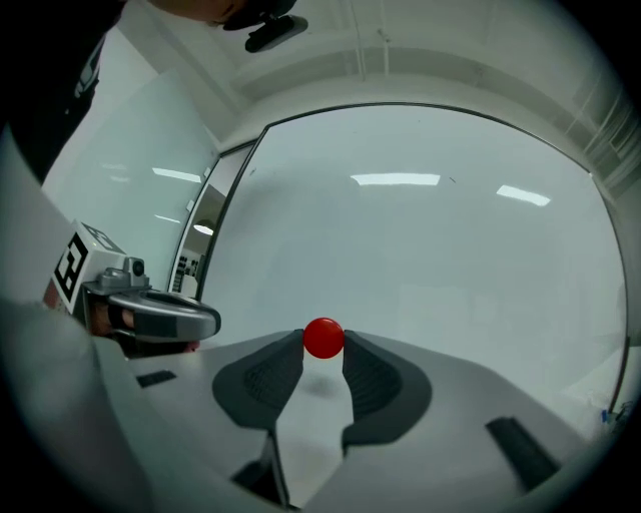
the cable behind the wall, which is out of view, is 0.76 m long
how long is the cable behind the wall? the cable behind the wall is 0.76 m long.
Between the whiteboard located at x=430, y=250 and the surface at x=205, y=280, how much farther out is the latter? 96mm
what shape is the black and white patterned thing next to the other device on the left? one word cube
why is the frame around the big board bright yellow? it isn't, the frame is dark
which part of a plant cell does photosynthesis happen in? the chloroplast
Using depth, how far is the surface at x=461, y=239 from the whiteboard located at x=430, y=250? 47mm
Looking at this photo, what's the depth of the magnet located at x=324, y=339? 100mm
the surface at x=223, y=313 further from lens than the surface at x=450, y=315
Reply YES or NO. YES
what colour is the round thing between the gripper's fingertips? red
